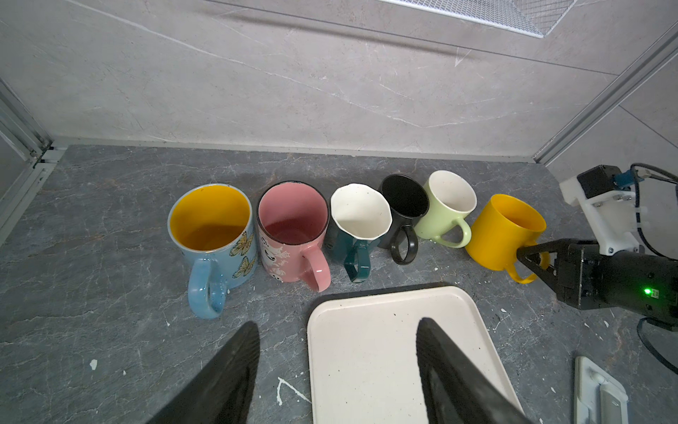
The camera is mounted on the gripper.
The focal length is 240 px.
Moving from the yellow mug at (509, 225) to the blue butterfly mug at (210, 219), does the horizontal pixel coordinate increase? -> no
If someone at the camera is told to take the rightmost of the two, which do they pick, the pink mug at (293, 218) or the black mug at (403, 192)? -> the black mug
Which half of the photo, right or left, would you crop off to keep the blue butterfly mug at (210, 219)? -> right
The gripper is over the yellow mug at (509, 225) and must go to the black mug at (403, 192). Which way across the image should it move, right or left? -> left
